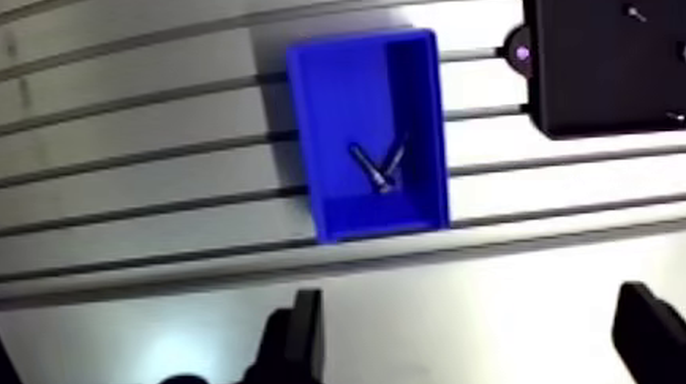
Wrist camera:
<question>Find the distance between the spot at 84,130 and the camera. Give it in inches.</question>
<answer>19.6 in</answer>
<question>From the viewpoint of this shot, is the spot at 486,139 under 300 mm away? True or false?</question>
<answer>false</answer>
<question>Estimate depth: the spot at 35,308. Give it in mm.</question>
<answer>555 mm</answer>
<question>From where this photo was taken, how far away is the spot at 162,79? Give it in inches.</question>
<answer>18.9 in</answer>
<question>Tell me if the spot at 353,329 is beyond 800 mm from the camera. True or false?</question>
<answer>false</answer>
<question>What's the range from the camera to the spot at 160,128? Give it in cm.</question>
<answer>49.8 cm</answer>
